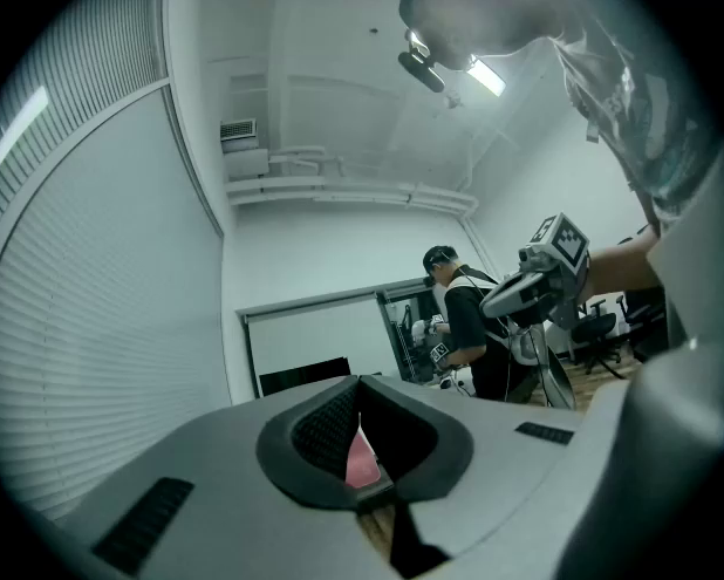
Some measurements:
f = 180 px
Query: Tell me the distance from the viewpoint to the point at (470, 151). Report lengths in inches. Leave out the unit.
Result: 101.3
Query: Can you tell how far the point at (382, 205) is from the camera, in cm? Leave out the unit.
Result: 270.6
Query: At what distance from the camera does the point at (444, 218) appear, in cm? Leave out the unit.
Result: 311.3
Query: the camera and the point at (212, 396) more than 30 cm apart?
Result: Yes.
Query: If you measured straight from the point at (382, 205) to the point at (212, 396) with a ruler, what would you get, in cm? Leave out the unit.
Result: 301.6
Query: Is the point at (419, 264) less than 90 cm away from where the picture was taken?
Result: No.
